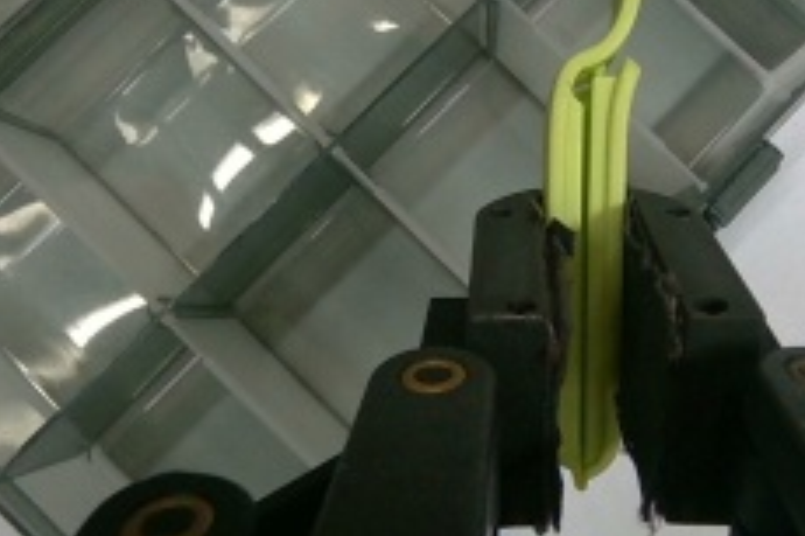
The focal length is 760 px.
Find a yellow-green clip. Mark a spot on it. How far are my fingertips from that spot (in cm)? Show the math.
Where the fingertips would meet: at (576, 282), depth ~ 11.4 cm
Yellow-green clip: at (586, 194), depth ~ 9.0 cm
Forward = object depth - fingertip depth = 9.0 - 11.4 = -2.4 cm
Right of the fingertips ~ -0.1 cm
Down from the fingertips ~ -1.2 cm
Straight-line distance = sqrt(forward**2 + right**2 + down**2) = sqrt((-2.4)**2 + (-0.1)**2 + (-1.2)**2) = 2.7 cm
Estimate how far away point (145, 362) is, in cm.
16.9
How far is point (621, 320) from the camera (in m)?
0.092
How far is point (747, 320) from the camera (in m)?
0.074
